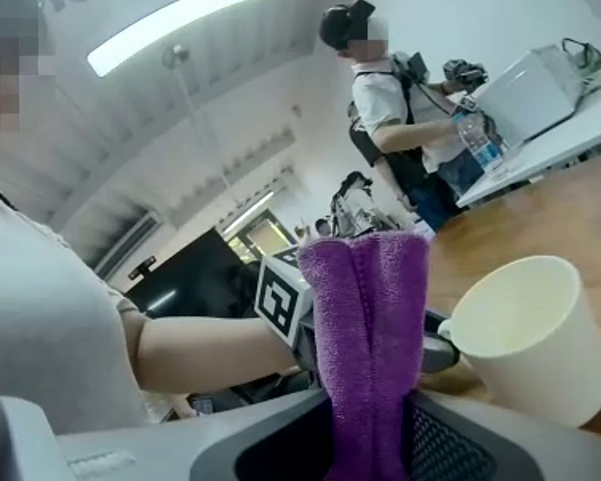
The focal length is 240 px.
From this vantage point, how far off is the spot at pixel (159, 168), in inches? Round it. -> About 128in from the camera.
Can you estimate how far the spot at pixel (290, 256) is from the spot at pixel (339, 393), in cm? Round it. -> I'd say 17cm.
